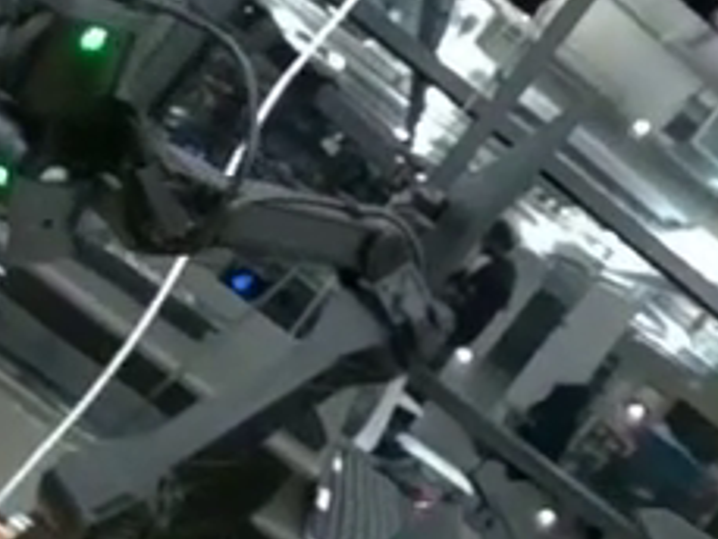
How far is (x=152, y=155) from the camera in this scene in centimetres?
58.0

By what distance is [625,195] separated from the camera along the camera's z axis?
3615mm

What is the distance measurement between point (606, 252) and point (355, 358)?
303.5cm

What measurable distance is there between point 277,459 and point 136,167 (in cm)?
62.8

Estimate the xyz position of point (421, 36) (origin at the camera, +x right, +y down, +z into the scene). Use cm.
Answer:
(22.4, -79.1, 356.3)

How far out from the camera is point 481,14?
354.0 centimetres

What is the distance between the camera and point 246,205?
65.3 centimetres

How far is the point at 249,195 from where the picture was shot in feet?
2.16

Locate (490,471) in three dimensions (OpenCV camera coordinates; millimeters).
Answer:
(491, 750, 3681)

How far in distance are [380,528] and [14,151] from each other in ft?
2.92

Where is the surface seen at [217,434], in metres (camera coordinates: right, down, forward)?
(-0.101, 0.121, 0.743)

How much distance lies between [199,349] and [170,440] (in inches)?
18.70

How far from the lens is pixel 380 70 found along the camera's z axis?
3.58 meters

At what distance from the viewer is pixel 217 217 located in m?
0.63

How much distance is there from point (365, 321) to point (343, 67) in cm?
291.6

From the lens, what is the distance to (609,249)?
3.66m

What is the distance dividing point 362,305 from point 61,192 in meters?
0.27

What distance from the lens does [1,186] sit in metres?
0.55
